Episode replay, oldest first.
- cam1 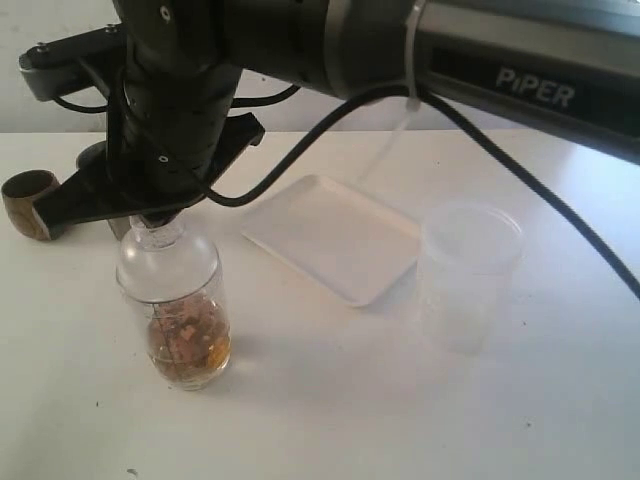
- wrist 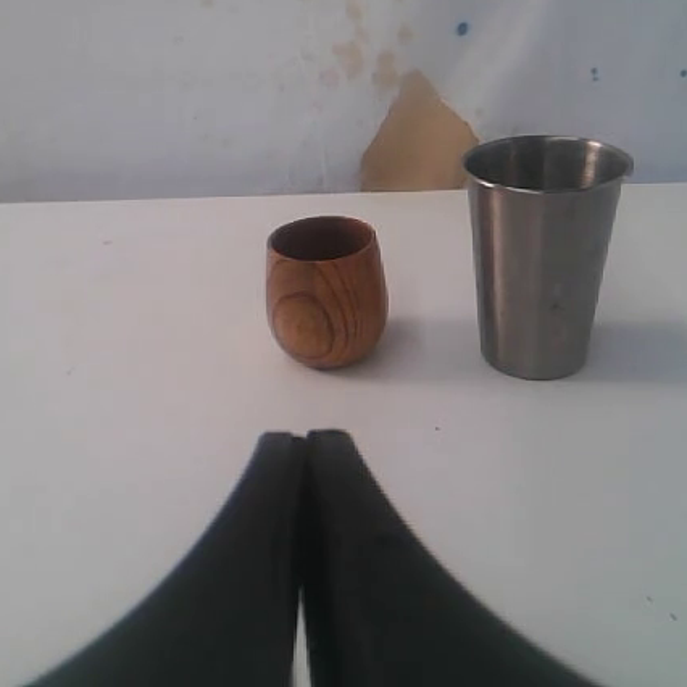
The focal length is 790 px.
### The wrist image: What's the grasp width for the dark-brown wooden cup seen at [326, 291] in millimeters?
70

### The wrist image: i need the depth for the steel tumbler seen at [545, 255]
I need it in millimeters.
408

